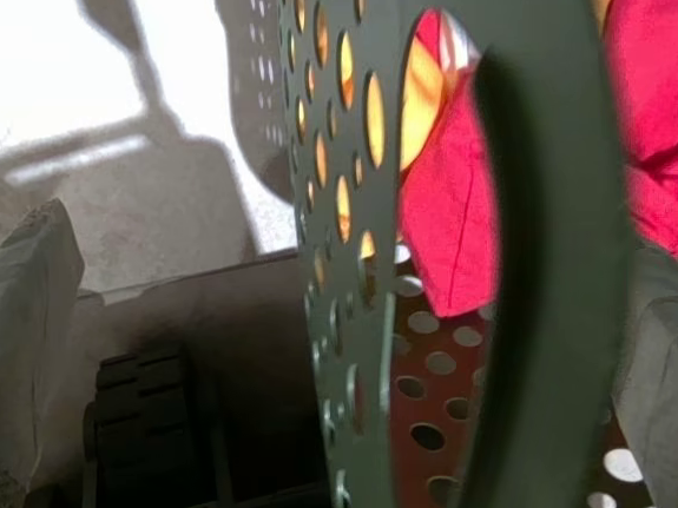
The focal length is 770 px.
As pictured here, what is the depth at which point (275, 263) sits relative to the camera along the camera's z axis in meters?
0.54

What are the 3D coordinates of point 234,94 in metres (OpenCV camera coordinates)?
(-0.068, -0.100, 0.480)

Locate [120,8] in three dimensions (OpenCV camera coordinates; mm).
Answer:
(-127, -142, 436)

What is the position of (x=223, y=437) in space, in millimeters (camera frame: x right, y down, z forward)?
(-72, 112, 456)

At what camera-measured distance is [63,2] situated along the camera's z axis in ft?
1.40

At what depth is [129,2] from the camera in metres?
0.44

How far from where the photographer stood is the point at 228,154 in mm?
497

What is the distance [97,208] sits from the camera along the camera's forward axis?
488 mm

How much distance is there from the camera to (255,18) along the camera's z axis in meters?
0.46

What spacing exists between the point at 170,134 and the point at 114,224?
0.235 ft

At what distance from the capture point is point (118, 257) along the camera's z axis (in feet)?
1.67

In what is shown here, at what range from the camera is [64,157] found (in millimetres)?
467

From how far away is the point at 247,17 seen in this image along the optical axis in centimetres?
46.0
